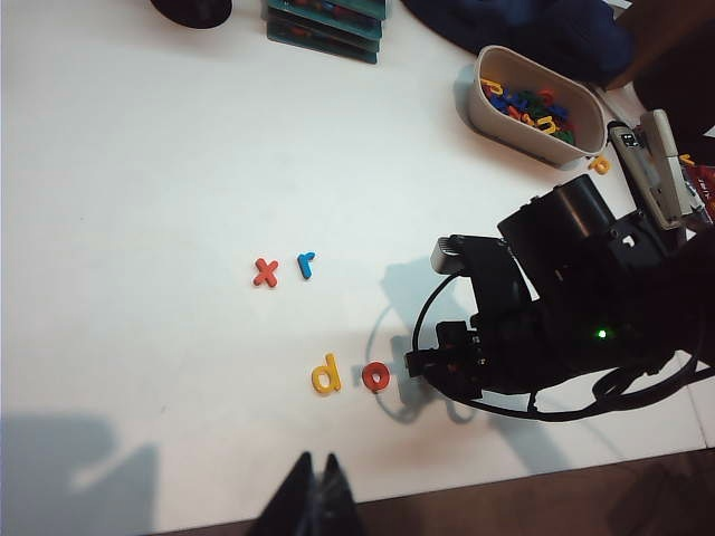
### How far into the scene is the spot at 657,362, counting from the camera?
254 millimeters.

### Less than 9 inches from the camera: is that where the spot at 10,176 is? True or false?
False.

